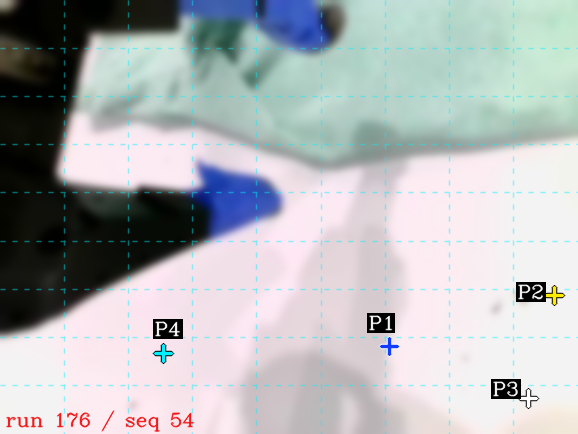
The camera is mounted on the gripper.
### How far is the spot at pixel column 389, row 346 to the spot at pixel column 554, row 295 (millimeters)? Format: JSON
{"answer_mm": 48}

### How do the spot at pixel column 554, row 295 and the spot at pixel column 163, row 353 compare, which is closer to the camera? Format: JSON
{"answer": "spot at pixel column 554, row 295"}

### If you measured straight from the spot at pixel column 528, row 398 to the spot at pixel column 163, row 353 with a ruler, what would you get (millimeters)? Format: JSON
{"answer_mm": 154}

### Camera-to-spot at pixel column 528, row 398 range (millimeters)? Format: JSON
{"answer_mm": 90}

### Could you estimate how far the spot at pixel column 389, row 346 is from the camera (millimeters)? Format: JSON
{"answer_mm": 114}

